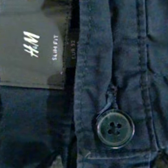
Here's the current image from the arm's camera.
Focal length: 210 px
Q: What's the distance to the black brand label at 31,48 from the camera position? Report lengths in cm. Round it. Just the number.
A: 10
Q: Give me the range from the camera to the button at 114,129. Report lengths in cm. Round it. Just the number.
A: 10
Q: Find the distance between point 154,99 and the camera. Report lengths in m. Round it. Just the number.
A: 0.11
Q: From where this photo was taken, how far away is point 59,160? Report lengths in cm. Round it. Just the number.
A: 9
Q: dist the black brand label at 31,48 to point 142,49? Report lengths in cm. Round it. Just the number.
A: 5
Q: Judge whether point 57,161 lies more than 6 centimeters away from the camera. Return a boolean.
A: True
